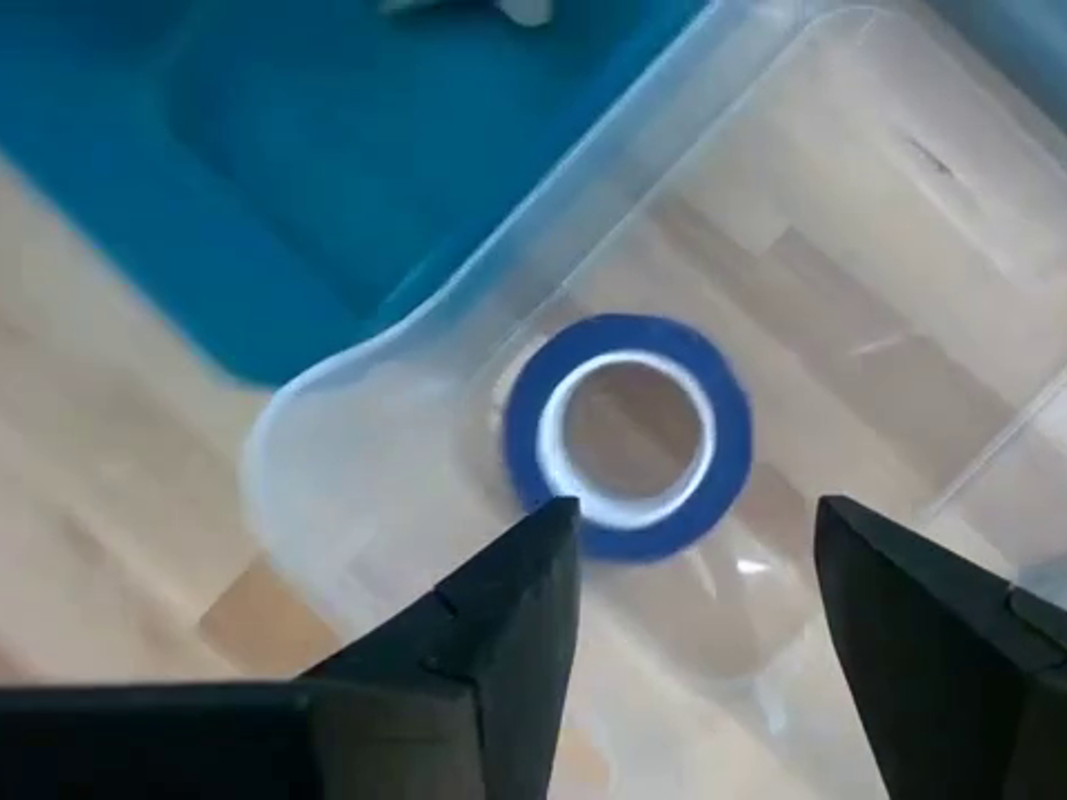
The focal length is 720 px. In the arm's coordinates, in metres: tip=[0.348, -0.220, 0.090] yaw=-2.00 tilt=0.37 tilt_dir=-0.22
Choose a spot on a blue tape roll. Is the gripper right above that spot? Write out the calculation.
Blue tape roll: pixel (639, 530)
Going straight down, the gripper lands at: (706, 477)
Error right in the picture: about -0.016 m
Error up in the picture: about -0.013 m
Picture right, in the arm's axes = (cos(yaw), sin(yaw)) = (cos(-2.00), sin(-2.00)) = (-0.416, -0.909)
Picture up, in the arm's axes = (-sin(yaw), cos(yaw)) = (0.909, -0.416)
Move = error right * picture right + error up * picture up = -0.016 * (-0.416, -0.909) + (-0.013) * (0.909, -0.416) = (-0.005, 0.020) m
Target = tip + move = (0.348, -0.220) + (-0.005, 0.020) = (0.343, -0.200) m
Length of the move = sqrt((-0.005)^2 + 0.020^2) = 0.021 m
Lined up (within 0.02 m)? 0.021 >= 0.02, so no
